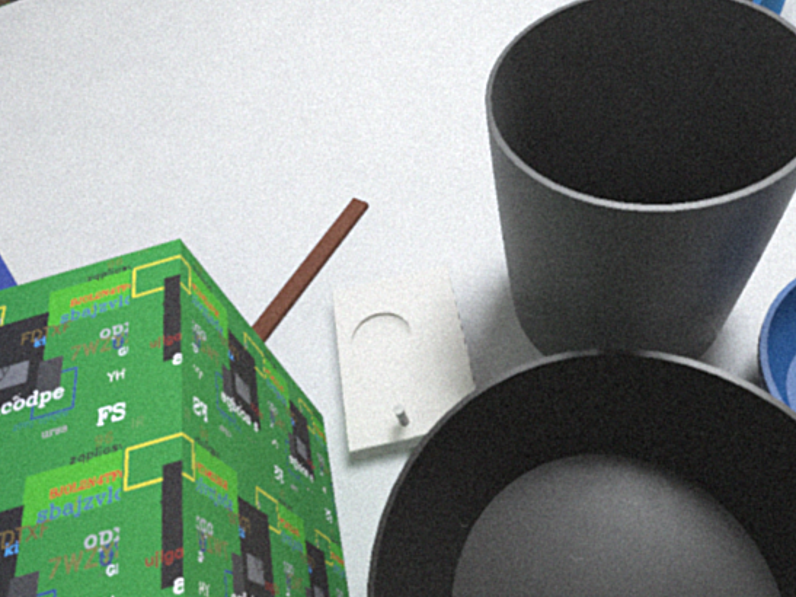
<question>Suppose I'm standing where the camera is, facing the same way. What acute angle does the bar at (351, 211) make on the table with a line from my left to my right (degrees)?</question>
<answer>57</answer>
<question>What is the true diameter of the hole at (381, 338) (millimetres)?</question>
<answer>28</answer>
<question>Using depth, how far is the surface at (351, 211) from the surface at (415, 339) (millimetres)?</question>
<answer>93</answer>
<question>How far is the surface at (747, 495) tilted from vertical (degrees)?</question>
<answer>20</answer>
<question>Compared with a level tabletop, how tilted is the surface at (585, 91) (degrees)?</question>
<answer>89</answer>
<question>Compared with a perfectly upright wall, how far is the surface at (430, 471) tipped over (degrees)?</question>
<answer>11</answer>
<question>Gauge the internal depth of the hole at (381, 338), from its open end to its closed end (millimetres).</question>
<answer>3</answer>
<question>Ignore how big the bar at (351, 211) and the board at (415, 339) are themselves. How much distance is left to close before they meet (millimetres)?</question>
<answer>19</answer>
